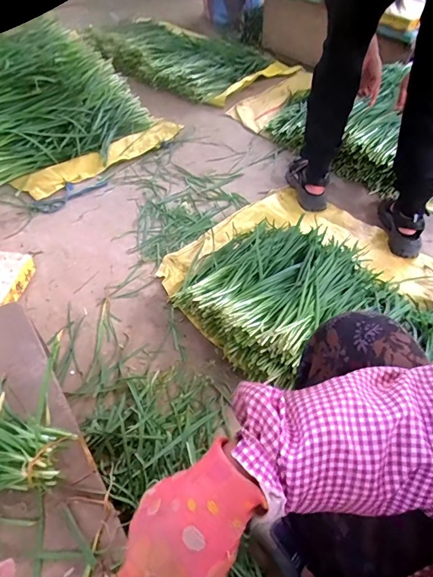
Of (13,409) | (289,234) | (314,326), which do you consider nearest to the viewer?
(13,409)

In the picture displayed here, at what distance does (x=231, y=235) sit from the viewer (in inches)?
40.59

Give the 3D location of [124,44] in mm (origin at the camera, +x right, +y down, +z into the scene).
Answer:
(-362, -961, 1616)

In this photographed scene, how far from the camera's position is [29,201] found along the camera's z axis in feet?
3.71

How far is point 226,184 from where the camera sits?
48.28 inches

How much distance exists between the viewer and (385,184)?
122.0 centimetres

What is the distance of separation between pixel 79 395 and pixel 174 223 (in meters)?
0.52

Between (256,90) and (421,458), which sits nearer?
(421,458)

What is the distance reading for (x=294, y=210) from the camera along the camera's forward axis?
1.17 m

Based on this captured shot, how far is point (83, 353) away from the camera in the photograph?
83.2cm

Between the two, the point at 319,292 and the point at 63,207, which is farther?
the point at 63,207

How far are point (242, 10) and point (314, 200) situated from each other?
1251mm

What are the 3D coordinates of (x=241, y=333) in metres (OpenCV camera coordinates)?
(0.047, 0.085, 0.771)

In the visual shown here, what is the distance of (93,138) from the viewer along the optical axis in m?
1.27

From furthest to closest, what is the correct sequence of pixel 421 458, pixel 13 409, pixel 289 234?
1. pixel 289 234
2. pixel 13 409
3. pixel 421 458

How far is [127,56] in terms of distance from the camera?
161.8 centimetres

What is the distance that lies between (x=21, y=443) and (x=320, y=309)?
545 mm

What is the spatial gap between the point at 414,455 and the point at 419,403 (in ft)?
0.14

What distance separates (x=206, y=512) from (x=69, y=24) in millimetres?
2384

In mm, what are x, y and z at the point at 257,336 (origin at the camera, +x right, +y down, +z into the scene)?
(75, 86, 745)

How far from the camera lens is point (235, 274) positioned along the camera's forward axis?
2.807 ft

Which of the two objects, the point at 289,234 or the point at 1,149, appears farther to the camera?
the point at 1,149

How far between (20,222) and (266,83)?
108.3 centimetres
